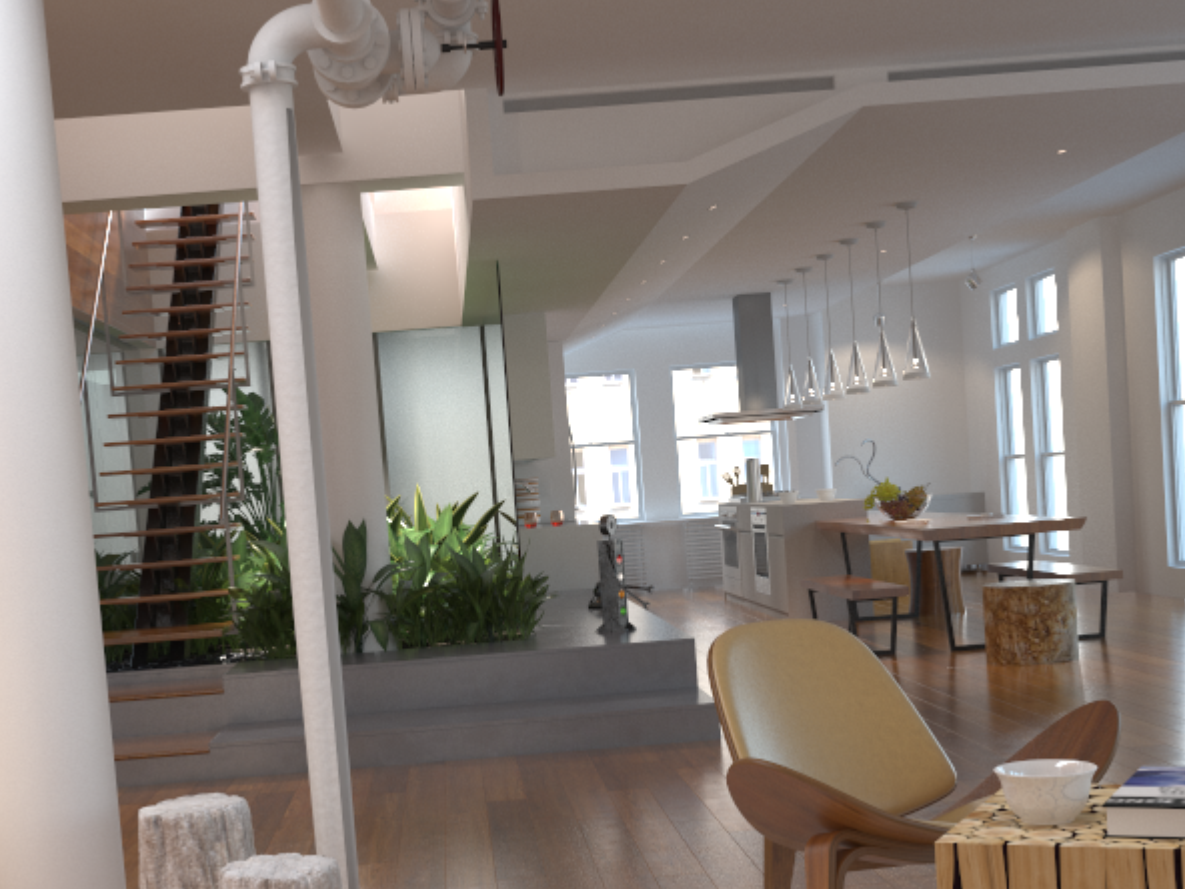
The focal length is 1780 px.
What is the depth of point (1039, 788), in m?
2.681
